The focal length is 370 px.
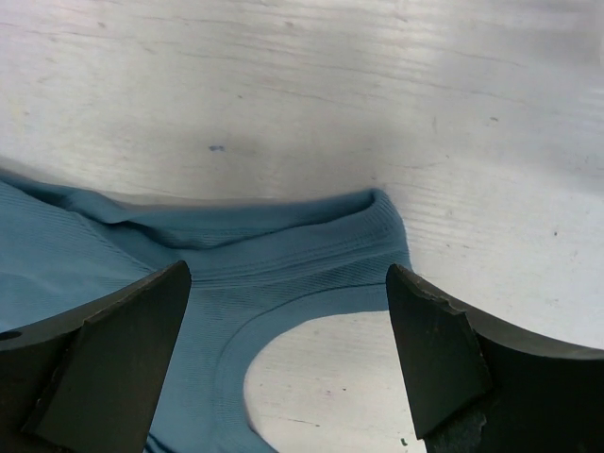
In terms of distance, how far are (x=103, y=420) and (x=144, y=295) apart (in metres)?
0.034

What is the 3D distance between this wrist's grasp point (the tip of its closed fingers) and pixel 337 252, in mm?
52

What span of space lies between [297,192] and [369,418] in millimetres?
170

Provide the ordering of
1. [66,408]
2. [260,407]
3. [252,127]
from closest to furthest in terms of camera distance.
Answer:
[66,408]
[252,127]
[260,407]

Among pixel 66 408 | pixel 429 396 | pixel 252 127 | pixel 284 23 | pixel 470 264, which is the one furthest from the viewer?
pixel 470 264

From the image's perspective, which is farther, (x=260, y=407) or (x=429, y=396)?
(x=260, y=407)

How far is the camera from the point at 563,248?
0.187 metres

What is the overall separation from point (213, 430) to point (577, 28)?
0.314 metres

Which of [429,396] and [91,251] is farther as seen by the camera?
[91,251]

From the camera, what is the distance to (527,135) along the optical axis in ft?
0.544

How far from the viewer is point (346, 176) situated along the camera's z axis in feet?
0.595

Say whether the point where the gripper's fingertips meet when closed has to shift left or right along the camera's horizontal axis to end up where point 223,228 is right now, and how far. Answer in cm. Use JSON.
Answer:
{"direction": "left", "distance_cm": 3.6}

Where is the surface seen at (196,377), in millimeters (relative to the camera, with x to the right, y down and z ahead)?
(-71, 98, 249)

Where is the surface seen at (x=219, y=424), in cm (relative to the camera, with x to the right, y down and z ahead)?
(-6.1, 14.0, 26.8)

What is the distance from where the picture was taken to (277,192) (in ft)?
0.618

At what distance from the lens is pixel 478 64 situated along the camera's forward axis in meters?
0.155

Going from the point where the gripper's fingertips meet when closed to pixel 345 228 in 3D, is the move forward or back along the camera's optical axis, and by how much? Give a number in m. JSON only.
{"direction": "forward", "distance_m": 0.039}

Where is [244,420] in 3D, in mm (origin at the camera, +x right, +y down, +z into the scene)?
(-41, 135, 263)

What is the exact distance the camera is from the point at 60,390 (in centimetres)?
7.2

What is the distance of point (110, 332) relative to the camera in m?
0.090

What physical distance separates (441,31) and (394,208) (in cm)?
7.8

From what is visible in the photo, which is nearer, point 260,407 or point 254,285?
point 254,285

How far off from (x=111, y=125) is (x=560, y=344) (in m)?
0.196

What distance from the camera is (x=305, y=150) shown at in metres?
0.178

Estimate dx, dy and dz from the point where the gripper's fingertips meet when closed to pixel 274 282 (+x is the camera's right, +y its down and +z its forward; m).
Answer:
(-0.010, 0.012, 0.062)

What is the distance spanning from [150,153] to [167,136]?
0.044 ft

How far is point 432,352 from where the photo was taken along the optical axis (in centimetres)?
9.9
